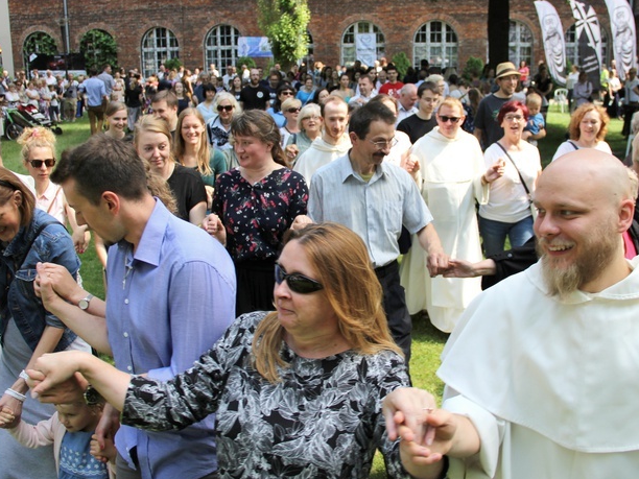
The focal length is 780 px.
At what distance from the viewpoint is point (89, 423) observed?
3.32 m

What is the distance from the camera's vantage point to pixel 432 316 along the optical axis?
7.30 metres

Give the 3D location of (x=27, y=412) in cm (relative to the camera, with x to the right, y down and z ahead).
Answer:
(-139, 82, 373)

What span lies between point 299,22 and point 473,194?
25.2 meters

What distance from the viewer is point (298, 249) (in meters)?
2.42

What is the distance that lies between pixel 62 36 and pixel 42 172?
3923cm

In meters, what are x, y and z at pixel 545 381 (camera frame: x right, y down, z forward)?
(0.67, 0.42, 2.29)

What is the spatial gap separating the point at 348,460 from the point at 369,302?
1.61ft

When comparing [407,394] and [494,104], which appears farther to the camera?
[494,104]

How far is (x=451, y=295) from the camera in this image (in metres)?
7.12

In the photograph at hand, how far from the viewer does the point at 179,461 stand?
2.82 m

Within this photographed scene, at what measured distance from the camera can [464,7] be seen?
37.7m

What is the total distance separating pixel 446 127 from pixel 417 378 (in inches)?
88.5

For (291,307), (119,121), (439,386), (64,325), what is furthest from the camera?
(119,121)

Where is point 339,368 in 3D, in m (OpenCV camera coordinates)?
(0.06, 0.39, 2.35)

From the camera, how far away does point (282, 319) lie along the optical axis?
2.38 metres

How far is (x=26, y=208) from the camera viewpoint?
11.9ft

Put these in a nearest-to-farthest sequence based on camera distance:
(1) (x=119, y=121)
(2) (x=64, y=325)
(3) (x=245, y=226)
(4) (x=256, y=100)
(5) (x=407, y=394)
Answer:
(5) (x=407, y=394)
(2) (x=64, y=325)
(3) (x=245, y=226)
(1) (x=119, y=121)
(4) (x=256, y=100)

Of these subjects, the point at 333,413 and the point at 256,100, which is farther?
the point at 256,100

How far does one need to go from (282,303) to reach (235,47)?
3986 centimetres

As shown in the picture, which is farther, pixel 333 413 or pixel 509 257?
pixel 509 257

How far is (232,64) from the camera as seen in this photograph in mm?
40945

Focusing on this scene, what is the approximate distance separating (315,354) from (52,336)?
63.7 inches
